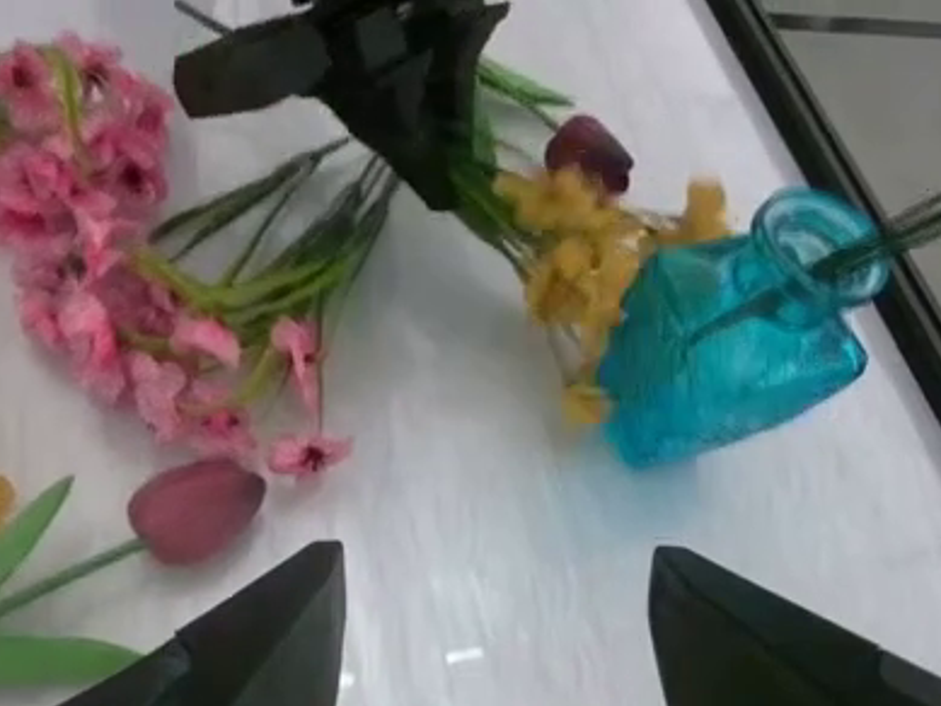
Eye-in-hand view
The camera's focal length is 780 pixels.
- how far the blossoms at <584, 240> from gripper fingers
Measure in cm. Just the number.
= 22.6
